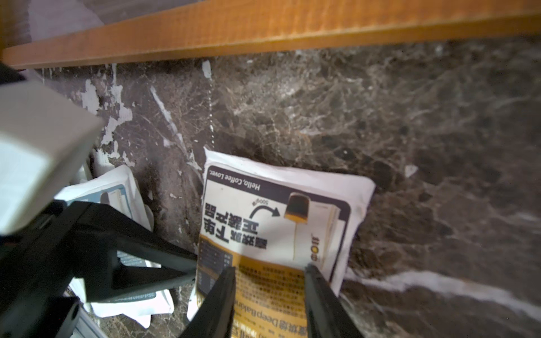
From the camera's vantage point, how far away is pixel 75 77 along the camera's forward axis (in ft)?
0.658

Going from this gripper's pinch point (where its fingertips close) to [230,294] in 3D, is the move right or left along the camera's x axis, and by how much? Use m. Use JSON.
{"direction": "left", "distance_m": 0.017}

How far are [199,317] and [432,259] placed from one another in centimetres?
9.5

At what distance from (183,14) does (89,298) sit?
0.549ft

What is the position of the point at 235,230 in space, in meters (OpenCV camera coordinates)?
(-0.019, 0.032, 0.107)

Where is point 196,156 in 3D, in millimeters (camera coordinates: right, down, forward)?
(-51, -9, 135)

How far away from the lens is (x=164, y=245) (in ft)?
0.416

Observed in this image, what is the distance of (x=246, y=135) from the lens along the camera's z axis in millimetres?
114

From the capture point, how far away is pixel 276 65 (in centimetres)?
10.1

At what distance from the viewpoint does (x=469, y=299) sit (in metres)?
0.077

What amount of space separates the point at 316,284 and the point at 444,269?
5.4 cm

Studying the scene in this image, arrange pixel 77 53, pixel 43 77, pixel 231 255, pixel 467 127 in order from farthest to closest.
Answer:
pixel 43 77 > pixel 77 53 > pixel 231 255 > pixel 467 127

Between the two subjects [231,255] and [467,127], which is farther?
[231,255]

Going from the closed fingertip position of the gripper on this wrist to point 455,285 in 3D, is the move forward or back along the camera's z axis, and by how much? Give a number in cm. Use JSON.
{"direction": "back", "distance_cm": 1.7}

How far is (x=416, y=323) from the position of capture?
86 millimetres

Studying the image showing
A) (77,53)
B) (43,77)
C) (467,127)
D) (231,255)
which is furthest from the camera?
(43,77)

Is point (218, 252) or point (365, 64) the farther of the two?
point (218, 252)

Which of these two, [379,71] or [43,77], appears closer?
[379,71]

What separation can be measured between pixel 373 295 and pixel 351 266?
0.015m

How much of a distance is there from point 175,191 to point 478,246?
17.4cm

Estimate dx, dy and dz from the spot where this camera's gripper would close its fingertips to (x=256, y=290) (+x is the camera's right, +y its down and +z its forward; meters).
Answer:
(-0.007, 0.010, 0.006)

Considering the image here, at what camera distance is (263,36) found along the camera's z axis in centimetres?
7.6

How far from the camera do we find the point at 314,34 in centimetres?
6.7

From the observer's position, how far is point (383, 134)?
0.273 feet

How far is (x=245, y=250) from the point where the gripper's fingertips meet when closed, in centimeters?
1.8

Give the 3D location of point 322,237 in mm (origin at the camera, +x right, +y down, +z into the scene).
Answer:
(26, 31, 93)

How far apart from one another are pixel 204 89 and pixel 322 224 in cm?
10.6
